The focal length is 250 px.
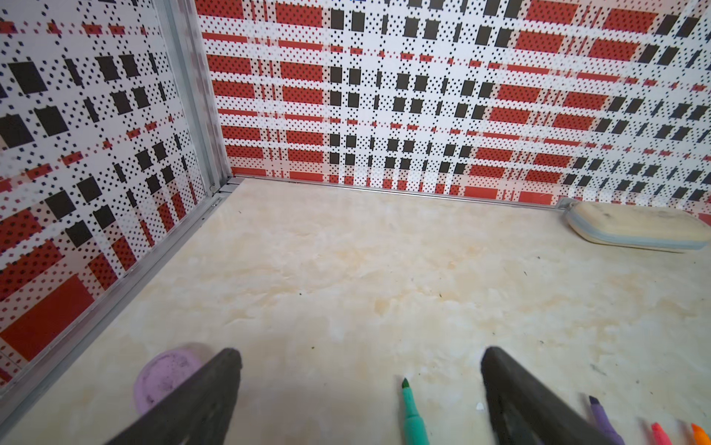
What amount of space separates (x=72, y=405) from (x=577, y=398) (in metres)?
0.384

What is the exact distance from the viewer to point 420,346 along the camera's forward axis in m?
0.232

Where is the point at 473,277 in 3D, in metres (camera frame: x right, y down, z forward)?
(0.141, 0.066, 0.307)

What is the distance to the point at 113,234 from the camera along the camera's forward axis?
0.303 meters

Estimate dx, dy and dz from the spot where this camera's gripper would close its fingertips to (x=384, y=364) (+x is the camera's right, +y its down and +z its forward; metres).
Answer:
(0.022, 0.066, 0.121)

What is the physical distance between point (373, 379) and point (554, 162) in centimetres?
51.7

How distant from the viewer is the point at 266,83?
412mm

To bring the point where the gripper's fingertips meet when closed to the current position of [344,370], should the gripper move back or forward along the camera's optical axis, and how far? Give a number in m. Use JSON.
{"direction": "forward", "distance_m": 0.114}

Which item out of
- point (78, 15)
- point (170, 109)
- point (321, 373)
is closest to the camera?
point (321, 373)

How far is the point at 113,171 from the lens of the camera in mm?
293

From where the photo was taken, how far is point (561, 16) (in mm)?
359

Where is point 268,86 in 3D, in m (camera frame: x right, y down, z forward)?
(-0.150, -0.208, 0.414)

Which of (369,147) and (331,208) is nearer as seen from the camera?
(331,208)

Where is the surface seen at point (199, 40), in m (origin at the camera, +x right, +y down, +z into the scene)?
(-0.240, -0.252, 0.373)

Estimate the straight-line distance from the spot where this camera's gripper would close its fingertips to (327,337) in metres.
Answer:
0.147

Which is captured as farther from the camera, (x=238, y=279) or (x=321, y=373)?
(x=238, y=279)

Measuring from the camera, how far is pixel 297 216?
37.6 cm

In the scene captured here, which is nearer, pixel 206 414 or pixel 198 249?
pixel 206 414

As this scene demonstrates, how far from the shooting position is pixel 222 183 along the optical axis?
1.554 feet

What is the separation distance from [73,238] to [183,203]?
172mm

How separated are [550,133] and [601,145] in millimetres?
106

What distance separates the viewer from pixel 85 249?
0.890 feet

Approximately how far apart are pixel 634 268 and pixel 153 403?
1.805 feet

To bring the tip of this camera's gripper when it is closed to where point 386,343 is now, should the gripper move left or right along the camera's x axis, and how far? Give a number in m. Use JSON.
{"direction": "right", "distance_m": 0.025}

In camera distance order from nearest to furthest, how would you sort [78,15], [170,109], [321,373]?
[321,373] < [78,15] < [170,109]

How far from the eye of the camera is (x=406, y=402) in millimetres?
187

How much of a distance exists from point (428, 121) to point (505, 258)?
25.1 centimetres
